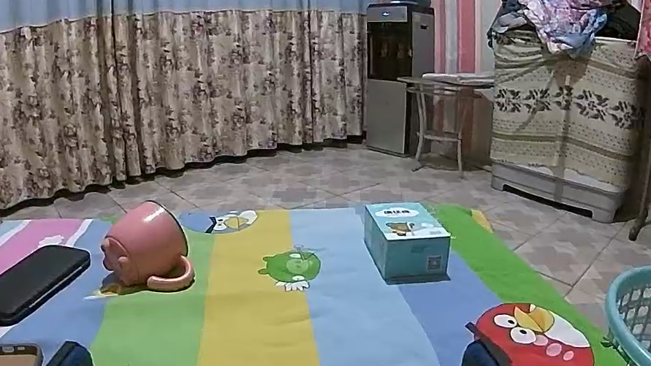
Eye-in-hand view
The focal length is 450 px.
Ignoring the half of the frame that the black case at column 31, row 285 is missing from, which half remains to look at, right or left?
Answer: left
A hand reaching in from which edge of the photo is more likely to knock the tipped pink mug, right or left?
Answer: left
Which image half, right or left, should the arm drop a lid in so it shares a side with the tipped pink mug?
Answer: left
